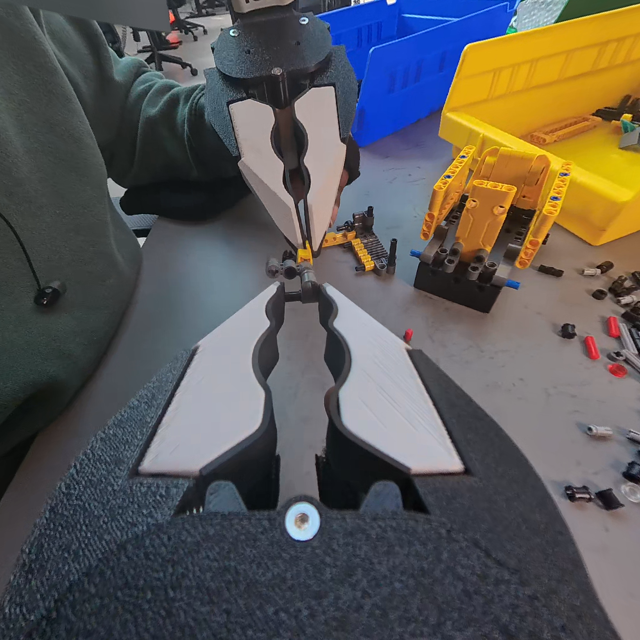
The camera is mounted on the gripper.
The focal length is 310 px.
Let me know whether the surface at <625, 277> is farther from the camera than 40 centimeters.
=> Nope
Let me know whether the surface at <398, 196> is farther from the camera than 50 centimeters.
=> Nope
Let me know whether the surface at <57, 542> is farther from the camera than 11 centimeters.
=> Nope
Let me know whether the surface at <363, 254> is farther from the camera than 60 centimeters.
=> Nope
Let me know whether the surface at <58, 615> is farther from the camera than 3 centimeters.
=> Yep
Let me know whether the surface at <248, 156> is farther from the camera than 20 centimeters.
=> Nope
